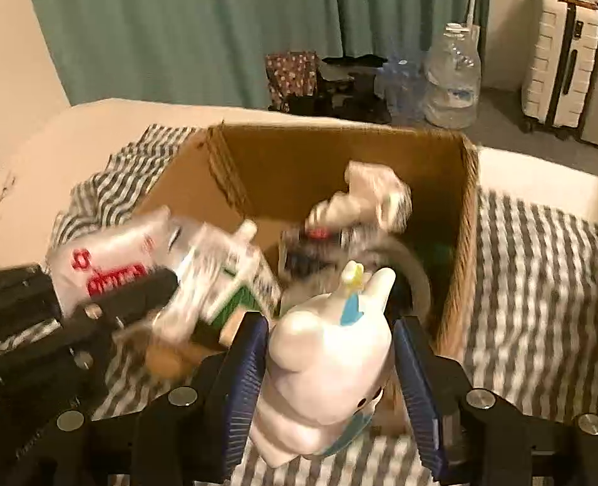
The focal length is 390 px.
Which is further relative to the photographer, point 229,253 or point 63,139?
point 63,139

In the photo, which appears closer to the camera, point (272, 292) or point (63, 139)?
point (272, 292)

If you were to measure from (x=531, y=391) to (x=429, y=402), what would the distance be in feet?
0.969

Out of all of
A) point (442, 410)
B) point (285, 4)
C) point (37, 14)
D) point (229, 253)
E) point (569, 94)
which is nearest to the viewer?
point (442, 410)

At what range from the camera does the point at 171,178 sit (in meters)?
0.349

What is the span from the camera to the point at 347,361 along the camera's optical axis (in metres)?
0.102

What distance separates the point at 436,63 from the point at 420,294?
1.395 metres

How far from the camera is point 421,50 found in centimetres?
174.4

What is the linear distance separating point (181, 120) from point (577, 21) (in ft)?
4.670

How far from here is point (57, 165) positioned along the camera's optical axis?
661 mm

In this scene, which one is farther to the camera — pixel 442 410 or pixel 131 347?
pixel 131 347

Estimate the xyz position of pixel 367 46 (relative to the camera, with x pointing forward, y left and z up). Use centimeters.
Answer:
(189.6, -36.3, 107.2)

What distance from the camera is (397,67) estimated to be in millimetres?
1562

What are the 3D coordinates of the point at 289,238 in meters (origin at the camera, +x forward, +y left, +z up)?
(0.387, 0.009, 0.004)

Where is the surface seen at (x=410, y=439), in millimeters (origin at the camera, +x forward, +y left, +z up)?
(287, -91, -168)

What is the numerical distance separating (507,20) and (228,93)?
1.356m

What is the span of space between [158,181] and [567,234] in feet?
1.409

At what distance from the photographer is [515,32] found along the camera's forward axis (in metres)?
1.449

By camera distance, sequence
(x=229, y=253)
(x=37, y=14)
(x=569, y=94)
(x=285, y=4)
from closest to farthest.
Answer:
(x=229, y=253) → (x=37, y=14) → (x=569, y=94) → (x=285, y=4)

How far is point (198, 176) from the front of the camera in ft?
1.257

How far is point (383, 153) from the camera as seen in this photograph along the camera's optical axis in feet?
1.102

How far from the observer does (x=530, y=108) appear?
4.488ft

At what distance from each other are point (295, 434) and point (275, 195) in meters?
0.335
